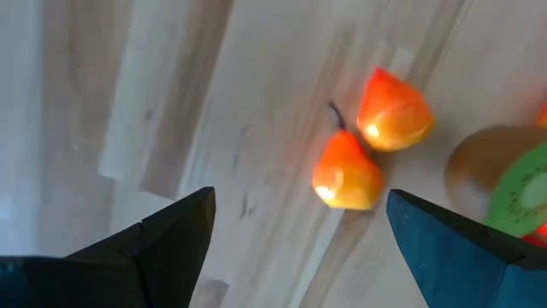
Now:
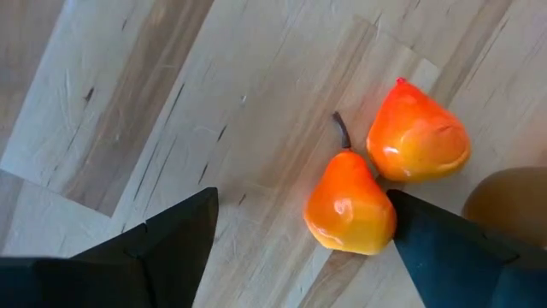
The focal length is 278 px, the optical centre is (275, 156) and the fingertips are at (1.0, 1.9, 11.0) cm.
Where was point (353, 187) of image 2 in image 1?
[345, 159]
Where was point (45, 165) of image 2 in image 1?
[127, 168]
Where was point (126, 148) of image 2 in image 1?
[178, 150]
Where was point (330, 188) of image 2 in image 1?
[329, 161]
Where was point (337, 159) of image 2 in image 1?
[333, 139]
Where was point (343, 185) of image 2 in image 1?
[338, 158]
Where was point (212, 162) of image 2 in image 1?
[240, 152]
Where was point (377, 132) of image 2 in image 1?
[363, 113]
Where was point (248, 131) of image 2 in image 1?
[264, 125]
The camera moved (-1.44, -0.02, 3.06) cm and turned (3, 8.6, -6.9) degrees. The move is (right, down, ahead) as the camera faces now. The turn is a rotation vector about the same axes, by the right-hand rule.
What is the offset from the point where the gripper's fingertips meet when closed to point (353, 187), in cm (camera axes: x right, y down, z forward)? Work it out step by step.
Same point in image 1: (345, 159)
Lens distortion: small
Without the rotation = (345, 159) rotated by (-3, -8.6, 6.9) degrees = (300, 179)
Disparity in x = 300 - 353 = -53 px
Pixels from centre = 300 - 275 = 25 px
Depth = (focal length * move right - pixels from centre * move ahead) / disparity = (278 * (-1.44) - 25 * 3.06) / (-53) = (-400.32 - 76.5) / (-53) = -476.82 / (-53) = 9.0 cm
Right of the camera = (x - centre x) * depth / focal length = (353 - 275) * 9.0 / 278 = 2.5 cm
Down from the camera = (y - centre y) * depth / focal length = (187 - 156) * 9.0 / 278 = 1.0 cm
From the fingertips = (right, down, depth) - fingertips = (2.5, 1.0, 9.0) - (1.0, 1.9, 11.0) = (1.5, -0.9, -2.0) cm
If I closed now, would that point be between the fingertips? maybe
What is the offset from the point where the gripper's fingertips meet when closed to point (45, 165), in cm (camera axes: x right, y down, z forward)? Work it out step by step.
Same point in image 1: (127, 168)
Lens distortion: small, but the shift is too small to rely on once the turn is undone
Estimated depth ≈ 10.2 cm
Right of the camera ≈ -8.6 cm
Down from the camera ≈ 0.4 cm
From the fingertips = (right, down, depth) - fingertips = (-8.6, 0.4, 10.2) - (1.0, 1.9, 11.0) = (-9.6, -1.5, -0.8) cm
If I closed now, would that point be between the fingertips? no
